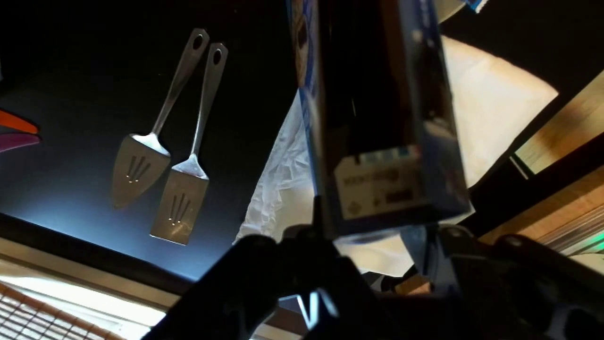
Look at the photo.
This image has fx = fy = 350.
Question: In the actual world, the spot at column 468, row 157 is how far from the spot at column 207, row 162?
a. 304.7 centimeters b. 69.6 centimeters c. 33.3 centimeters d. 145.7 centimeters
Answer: c

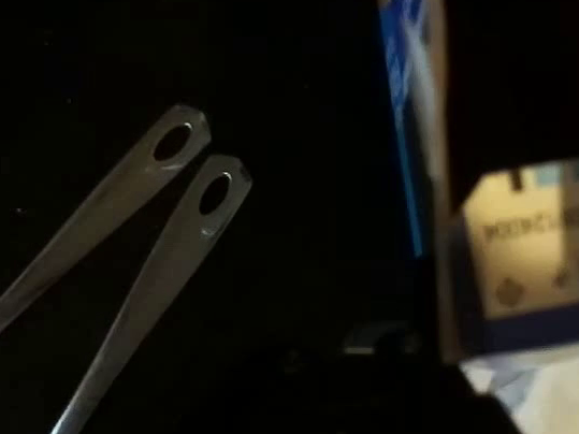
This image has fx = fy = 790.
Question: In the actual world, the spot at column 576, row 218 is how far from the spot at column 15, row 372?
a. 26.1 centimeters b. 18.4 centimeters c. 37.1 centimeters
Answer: a

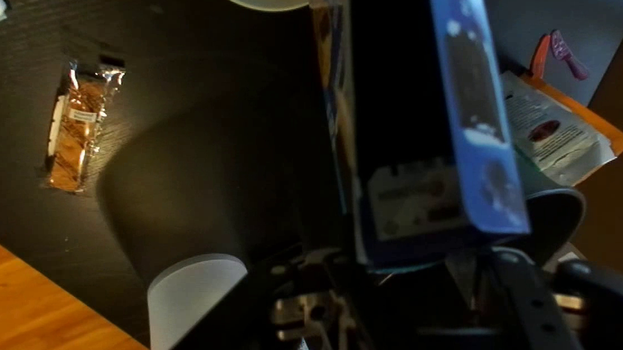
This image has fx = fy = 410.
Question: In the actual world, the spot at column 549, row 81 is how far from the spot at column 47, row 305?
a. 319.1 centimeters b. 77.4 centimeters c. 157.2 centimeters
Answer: c

